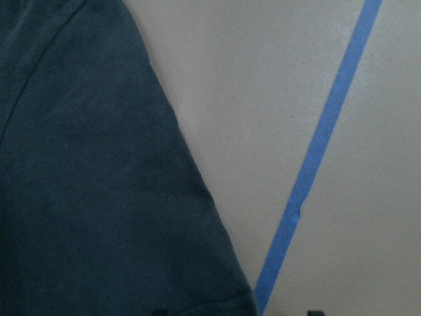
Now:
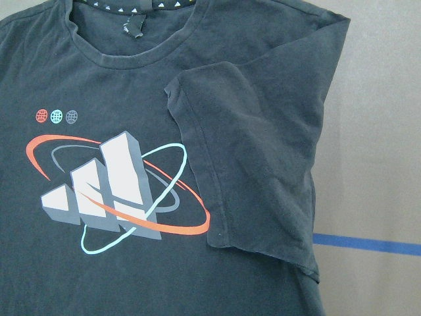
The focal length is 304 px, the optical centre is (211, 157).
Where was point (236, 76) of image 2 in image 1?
out of view
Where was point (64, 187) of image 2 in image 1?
out of view
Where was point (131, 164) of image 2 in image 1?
out of view
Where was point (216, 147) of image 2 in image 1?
out of view
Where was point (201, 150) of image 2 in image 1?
out of view
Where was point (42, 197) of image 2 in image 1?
out of view
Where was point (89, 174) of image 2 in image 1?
out of view
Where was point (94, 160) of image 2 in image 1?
out of view
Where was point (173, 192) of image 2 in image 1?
out of view
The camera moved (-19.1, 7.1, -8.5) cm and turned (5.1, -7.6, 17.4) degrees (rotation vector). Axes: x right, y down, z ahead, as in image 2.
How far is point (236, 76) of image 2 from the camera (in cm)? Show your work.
Same point in image 1: out of view, so can't triangulate
Estimated depth: about 31.7 cm
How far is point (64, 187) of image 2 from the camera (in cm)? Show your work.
Same point in image 1: out of view, so can't triangulate
Estimated depth: about 36.8 cm
